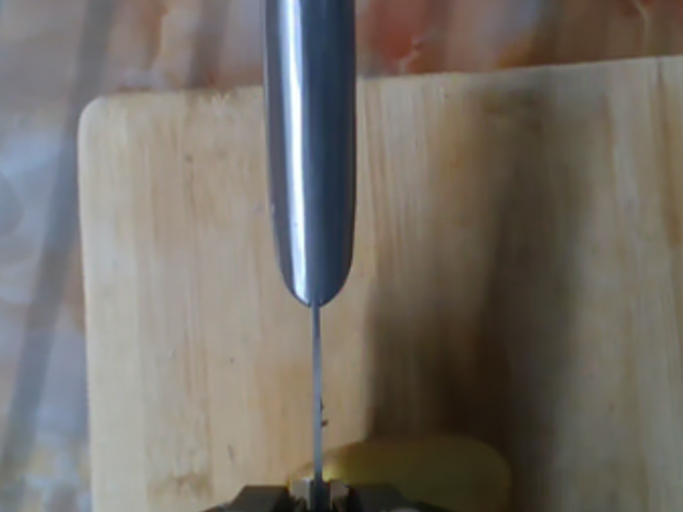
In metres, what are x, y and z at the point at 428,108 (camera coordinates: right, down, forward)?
(0.029, -0.050, 0.306)

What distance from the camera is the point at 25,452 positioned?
1.029 ft

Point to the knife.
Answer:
(311, 92)

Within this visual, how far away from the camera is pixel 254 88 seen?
30.4 centimetres

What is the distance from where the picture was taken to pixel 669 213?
305 millimetres

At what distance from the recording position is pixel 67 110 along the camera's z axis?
32.0 centimetres

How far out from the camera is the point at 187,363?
29.7 centimetres

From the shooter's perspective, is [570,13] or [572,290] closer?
[572,290]

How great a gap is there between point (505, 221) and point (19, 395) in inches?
6.91

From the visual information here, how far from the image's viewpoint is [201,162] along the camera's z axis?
301 millimetres

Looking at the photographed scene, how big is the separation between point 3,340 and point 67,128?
0.252ft

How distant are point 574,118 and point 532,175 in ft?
0.078

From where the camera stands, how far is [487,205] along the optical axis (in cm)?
30.4

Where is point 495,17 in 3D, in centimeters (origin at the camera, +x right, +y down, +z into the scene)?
(5.5, -8.5, 32.5)

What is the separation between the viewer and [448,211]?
30.4 centimetres

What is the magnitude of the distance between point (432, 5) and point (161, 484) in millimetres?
189

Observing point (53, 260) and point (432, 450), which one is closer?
point (432, 450)

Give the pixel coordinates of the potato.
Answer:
(428, 472)
